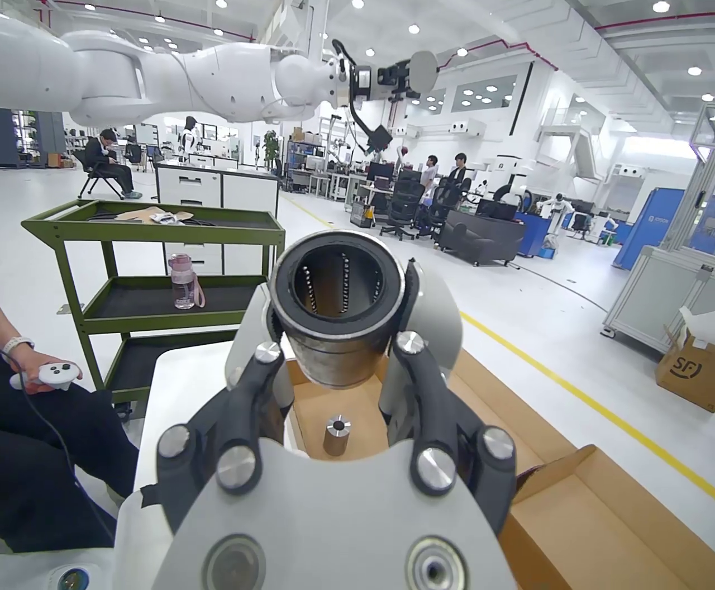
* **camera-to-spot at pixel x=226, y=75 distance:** 0.39 m
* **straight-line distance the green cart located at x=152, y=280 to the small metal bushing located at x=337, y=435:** 1.15 m
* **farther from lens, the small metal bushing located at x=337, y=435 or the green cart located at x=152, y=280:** the green cart
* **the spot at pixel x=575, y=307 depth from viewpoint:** 2.65 m
